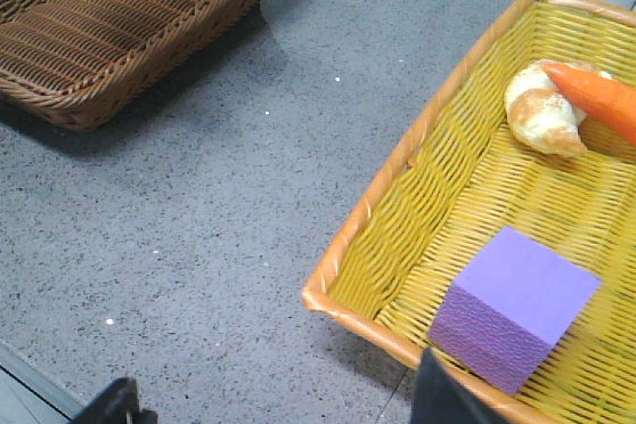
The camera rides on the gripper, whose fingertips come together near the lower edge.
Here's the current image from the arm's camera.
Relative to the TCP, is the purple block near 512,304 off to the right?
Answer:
yep
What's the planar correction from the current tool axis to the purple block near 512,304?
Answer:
12.5 centimetres right / 5.7 centimetres down
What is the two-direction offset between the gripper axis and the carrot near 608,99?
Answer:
24.4 centimetres right / 3.5 centimetres up
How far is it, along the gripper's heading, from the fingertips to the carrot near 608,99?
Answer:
33.5 centimetres
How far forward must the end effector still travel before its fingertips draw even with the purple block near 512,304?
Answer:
17.6 centimetres
